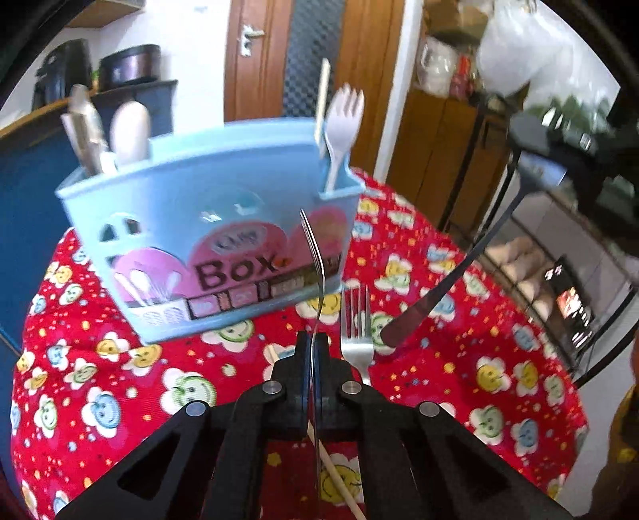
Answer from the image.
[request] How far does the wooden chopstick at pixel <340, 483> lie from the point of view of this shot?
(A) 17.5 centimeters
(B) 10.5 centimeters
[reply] (B)
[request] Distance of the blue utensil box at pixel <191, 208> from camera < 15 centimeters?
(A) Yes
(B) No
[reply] (A)
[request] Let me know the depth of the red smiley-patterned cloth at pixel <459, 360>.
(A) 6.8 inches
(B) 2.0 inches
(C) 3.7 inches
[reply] (A)
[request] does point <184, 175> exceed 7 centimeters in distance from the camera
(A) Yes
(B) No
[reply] (A)
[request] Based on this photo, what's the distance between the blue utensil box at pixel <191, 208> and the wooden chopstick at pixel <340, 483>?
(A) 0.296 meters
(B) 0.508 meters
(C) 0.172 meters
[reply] (C)
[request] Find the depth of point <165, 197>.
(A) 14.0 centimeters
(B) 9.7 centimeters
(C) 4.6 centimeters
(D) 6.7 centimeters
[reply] (B)
